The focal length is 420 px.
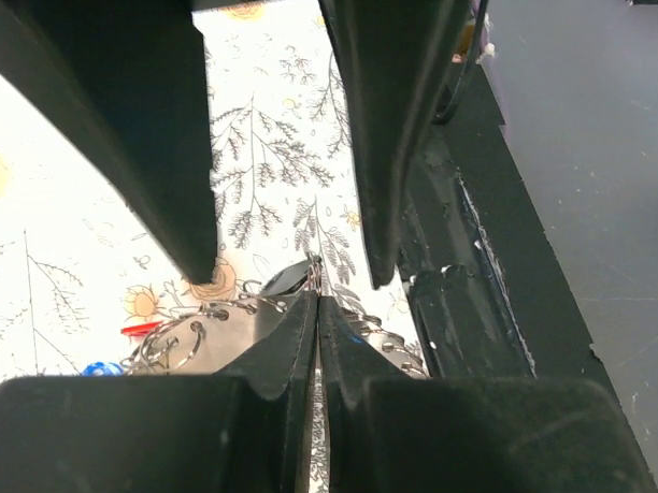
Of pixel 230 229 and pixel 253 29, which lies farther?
pixel 253 29

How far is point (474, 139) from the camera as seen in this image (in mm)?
330

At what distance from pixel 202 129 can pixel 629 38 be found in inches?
20.37

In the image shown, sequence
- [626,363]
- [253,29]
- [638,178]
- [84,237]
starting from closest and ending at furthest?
[84,237] < [626,363] < [253,29] < [638,178]

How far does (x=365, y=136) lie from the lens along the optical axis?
7.8 cm

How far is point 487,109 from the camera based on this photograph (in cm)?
34.7

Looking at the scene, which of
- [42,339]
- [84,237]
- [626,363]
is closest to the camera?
[42,339]

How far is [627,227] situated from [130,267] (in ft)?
1.194

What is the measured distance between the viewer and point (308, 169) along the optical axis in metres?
0.280

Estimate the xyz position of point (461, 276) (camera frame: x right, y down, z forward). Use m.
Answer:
(0.088, 0.020, 0.280)

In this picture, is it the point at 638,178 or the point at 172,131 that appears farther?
the point at 638,178

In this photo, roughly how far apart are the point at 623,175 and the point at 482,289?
0.625 ft

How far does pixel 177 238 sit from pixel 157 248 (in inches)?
5.63

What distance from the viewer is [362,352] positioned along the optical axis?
0.090 m

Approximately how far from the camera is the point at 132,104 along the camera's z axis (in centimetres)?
8.7

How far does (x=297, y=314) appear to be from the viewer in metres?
0.118

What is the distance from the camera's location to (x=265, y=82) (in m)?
0.299

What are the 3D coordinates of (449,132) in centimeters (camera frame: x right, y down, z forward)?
(9.3, -8.8, 32.7)

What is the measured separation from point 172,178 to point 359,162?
47 millimetres

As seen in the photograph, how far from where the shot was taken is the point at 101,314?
0.213 m

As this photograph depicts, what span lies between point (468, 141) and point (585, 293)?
0.140m

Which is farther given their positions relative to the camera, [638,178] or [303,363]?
[638,178]

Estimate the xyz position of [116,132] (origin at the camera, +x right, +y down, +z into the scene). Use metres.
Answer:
(-0.043, -0.023, 0.084)
